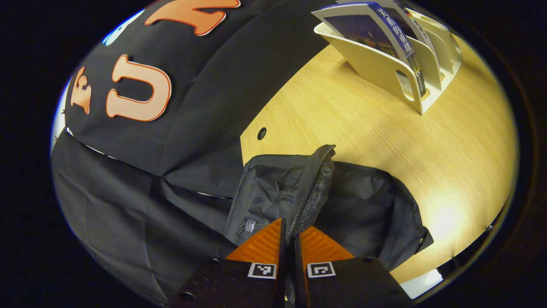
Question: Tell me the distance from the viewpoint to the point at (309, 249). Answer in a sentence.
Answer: The point at (309, 249) sits 83 mm from the camera.

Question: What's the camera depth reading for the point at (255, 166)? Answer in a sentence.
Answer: Looking through the camera, the point at (255, 166) is about 455 mm away.

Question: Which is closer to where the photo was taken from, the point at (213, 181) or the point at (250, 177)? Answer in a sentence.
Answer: When the point at (213, 181) and the point at (250, 177) are compared by distance to the camera, the closer is the point at (250, 177).

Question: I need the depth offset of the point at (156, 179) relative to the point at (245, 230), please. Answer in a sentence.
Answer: Relative to the camera, the point at (156, 179) is deeper than the point at (245, 230) by 430 mm.

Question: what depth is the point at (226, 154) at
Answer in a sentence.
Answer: From the lens, the point at (226, 154) is about 888 mm away.

